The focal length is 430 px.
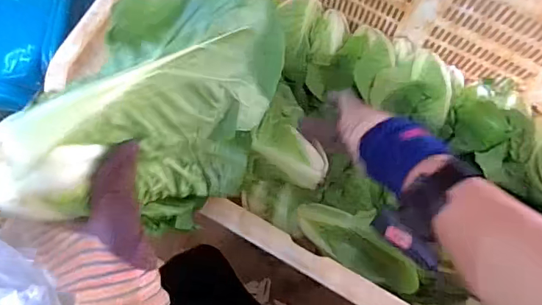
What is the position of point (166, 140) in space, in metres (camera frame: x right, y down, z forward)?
(-0.074, -0.009, 0.303)

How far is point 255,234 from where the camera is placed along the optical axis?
426mm

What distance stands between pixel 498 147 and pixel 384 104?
0.582ft

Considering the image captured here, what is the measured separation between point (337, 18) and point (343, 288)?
518mm

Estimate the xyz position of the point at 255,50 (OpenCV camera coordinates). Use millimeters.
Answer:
(-13, -88, 366)

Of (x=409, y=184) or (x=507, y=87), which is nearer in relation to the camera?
(x=409, y=184)

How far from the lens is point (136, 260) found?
0.278 meters

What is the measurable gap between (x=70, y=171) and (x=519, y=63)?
681 millimetres

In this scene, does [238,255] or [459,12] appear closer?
[459,12]

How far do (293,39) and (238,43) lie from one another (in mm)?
365

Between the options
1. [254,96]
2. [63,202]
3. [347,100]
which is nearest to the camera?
[63,202]

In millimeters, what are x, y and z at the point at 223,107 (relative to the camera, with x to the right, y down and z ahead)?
(-37, -36, 333)

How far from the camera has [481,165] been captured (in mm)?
627

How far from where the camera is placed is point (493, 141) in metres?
0.635

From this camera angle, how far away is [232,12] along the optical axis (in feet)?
1.117

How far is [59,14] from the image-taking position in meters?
0.625

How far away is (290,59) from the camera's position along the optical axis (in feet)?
2.282

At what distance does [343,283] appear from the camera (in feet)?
1.352

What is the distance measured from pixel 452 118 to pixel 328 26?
0.864 feet

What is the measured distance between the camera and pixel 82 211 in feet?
0.867

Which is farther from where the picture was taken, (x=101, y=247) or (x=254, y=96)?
(x=254, y=96)

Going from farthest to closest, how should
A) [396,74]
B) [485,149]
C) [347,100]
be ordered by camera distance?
[396,74], [485,149], [347,100]

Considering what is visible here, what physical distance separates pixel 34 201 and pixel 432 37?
2.224ft
